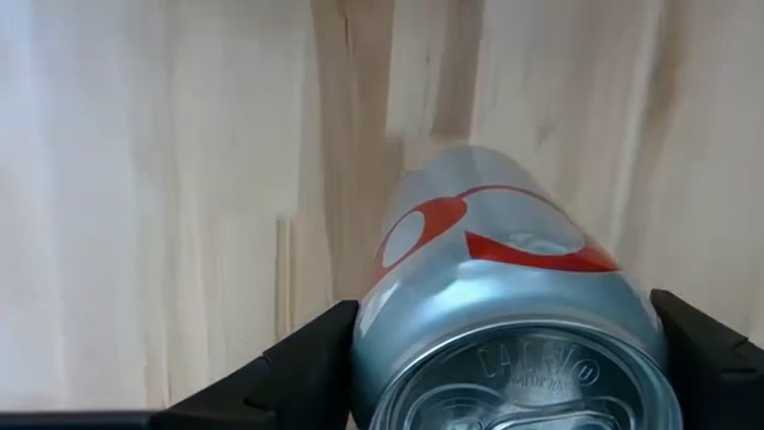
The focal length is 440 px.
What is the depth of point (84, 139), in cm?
22.8
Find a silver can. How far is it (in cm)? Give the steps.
Pixel: (514, 395)
Edges: (357, 317), (654, 315)
Size in pixels = √((654 − 357)² + (317 − 315)²) = 297 px
True size ≈ 5.3 cm
Depth = focal length × true size / size in pixels = 440 × 5.3 / 297 = 7.9 cm
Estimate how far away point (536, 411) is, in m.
0.072
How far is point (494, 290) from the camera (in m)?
0.071
